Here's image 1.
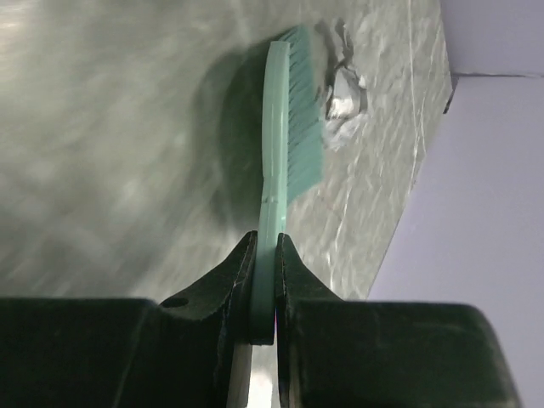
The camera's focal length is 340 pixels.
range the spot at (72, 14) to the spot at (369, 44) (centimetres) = 24
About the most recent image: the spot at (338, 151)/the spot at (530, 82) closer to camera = spot at (338, 151)
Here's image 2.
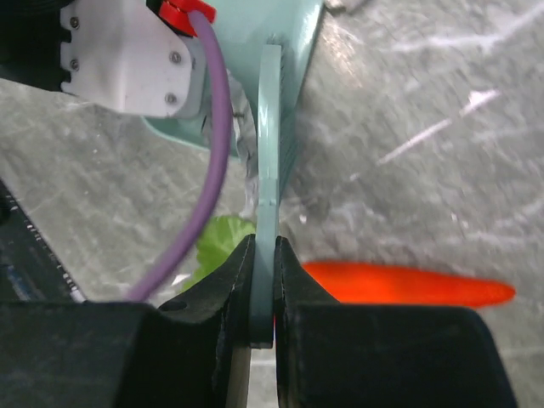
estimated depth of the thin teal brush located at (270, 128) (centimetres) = 15
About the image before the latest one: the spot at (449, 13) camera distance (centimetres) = 44
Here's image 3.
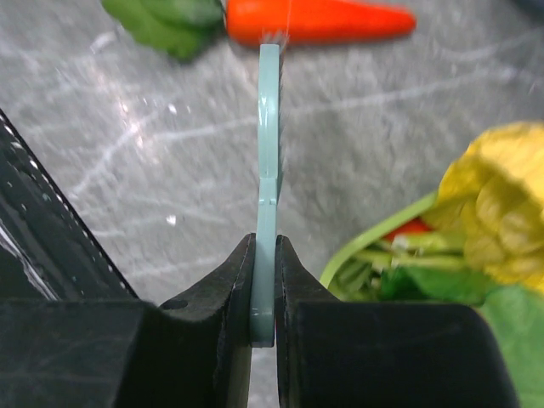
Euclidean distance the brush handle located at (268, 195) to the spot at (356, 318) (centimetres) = 11
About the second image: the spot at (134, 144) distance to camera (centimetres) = 31
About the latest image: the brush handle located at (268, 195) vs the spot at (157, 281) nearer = brush handle located at (268, 195)
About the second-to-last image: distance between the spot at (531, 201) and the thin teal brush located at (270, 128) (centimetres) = 22
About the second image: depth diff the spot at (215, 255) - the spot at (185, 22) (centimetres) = 14
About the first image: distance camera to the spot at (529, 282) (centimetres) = 40
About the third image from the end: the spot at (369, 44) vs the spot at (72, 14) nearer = spot at (72, 14)
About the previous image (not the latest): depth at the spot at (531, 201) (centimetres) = 25
